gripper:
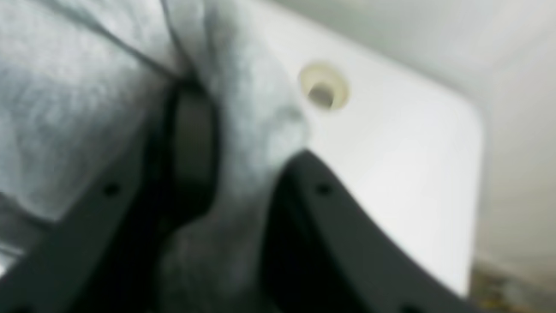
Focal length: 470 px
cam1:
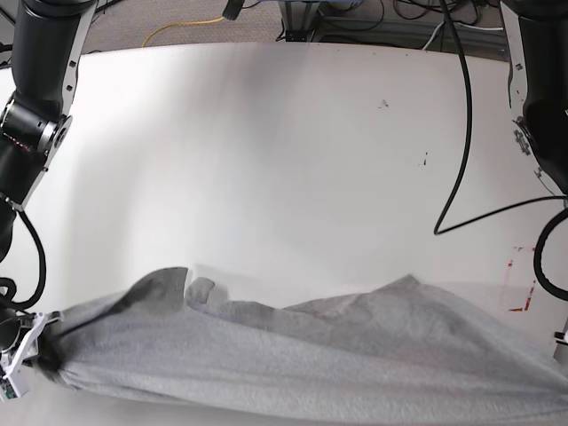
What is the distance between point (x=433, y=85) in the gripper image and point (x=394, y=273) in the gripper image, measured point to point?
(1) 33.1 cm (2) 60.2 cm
2
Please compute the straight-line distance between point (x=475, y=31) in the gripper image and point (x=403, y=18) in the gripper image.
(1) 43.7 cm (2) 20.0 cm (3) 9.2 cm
3
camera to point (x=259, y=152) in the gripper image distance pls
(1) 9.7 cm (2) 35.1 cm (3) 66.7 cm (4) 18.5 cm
1
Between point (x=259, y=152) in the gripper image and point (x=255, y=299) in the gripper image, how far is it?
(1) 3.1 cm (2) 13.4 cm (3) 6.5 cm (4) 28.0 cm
1
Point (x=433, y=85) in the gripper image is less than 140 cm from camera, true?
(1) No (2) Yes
2
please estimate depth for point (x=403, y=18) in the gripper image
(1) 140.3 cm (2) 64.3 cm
2
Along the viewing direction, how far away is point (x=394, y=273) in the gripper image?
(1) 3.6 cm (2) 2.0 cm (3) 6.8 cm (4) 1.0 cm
3
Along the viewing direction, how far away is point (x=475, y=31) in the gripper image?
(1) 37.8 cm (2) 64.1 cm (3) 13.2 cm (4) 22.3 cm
2
